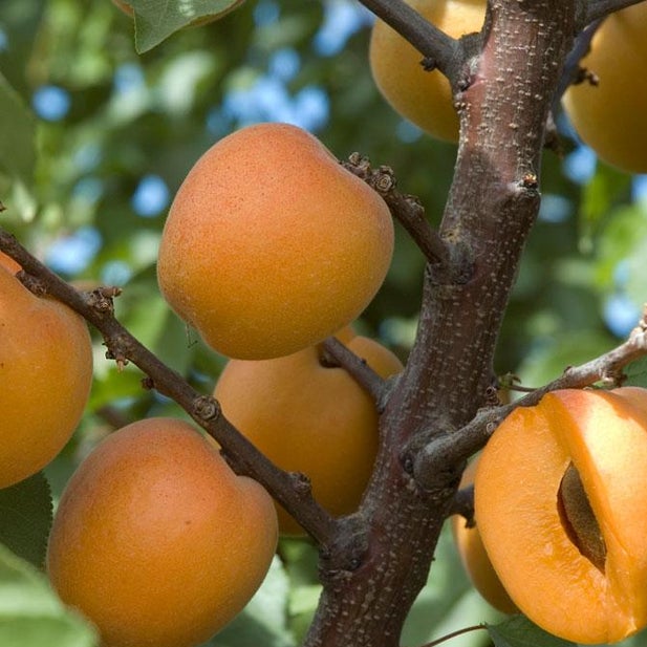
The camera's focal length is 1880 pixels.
Q1. Pick the farther one: the apricot at x=597, y=511 or point x=619, y=128.
(A) the apricot at x=597, y=511 (B) point x=619, y=128
A1. B

Q2. How far back from the lens is point x=201, y=195?
(A) 402 millimeters (B) 679 millimeters
A2. A

Q3. Tell me which of the small twig at x=579, y=376 and point x=300, y=394 is more distant from the lens.
(A) point x=300, y=394 (B) the small twig at x=579, y=376
A3. A

Q4. distance camera point x=642, y=508
(A) 209 millimeters (B) 365 millimeters
A4. B

Q5. What's the as-the-crow-flies distance from the apricot at x=597, y=511 to point x=642, y=508?
A5. 10 millimeters

Q6. How far is point x=201, y=195 away from the small twig at x=579, y=376?
(A) 90 millimeters (B) 41 millimeters (C) 19 millimeters
A6. A

